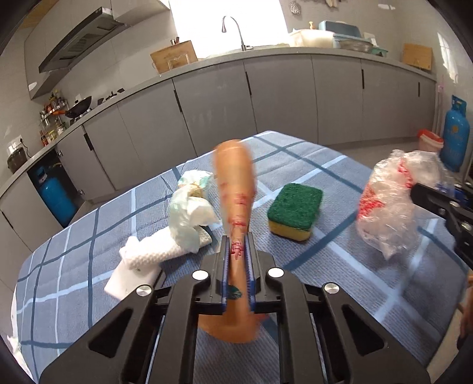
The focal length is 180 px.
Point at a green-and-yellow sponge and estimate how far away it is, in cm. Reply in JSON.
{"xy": [294, 211], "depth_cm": 19.1}
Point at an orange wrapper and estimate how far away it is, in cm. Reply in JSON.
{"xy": [235, 189], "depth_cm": 13.5}
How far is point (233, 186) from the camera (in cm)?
13.7
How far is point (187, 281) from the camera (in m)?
0.072
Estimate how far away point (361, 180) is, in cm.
23.9
